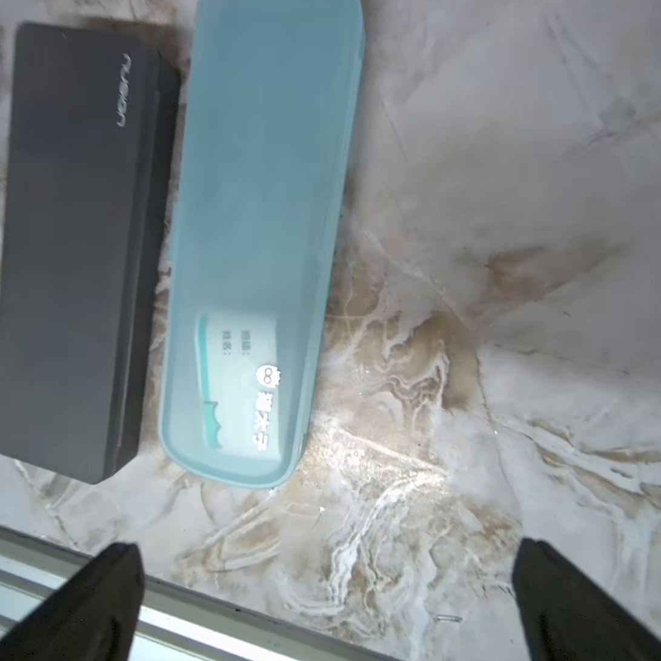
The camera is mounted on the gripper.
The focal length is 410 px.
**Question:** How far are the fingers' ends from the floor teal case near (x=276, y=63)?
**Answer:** 175 mm.

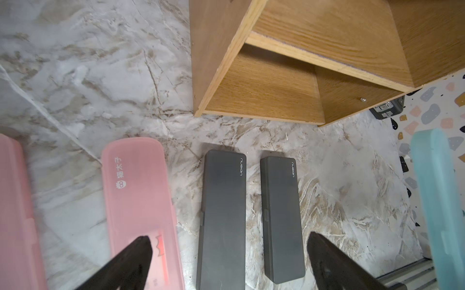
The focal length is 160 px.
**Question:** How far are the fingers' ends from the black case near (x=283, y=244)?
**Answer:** 221 mm.

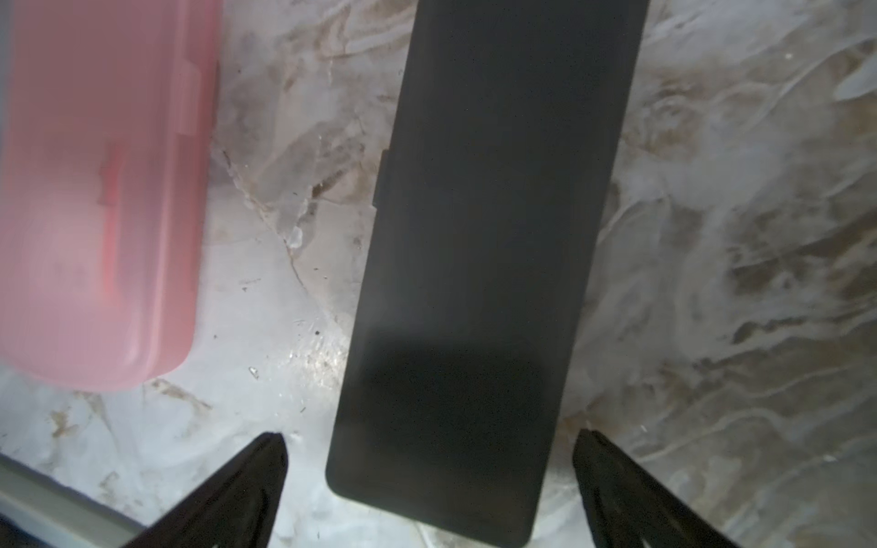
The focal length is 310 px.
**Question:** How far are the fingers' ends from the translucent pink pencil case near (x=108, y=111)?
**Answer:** 165 mm.

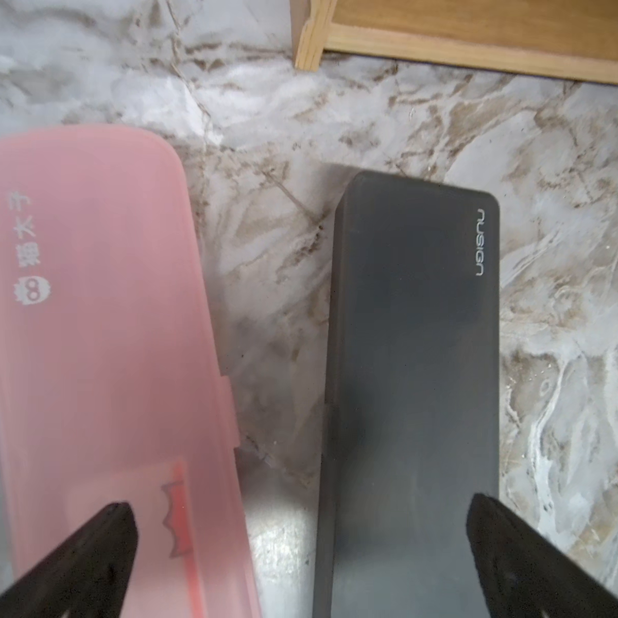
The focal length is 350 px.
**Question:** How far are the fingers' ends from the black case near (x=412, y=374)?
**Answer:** 66 mm.

